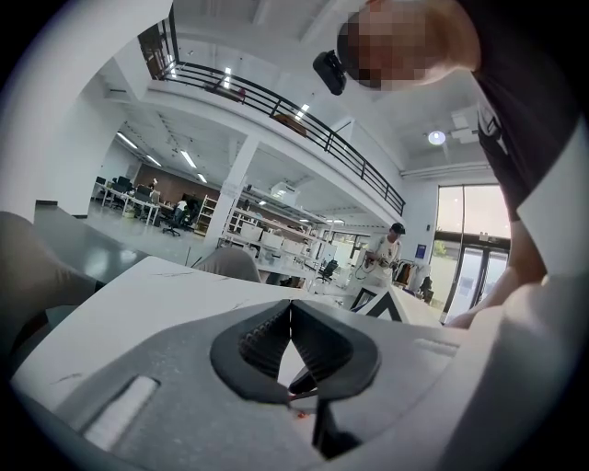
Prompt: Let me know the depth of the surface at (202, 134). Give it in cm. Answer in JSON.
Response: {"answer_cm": 252.5}

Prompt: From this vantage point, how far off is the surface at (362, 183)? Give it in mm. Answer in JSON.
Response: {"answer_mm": 2967}

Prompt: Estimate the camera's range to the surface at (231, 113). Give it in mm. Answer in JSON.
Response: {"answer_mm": 1792}

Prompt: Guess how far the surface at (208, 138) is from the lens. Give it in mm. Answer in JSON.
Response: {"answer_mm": 2653}

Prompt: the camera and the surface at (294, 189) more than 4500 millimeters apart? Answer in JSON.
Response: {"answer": false}

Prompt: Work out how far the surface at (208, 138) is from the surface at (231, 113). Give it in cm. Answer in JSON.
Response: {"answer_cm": 133.6}

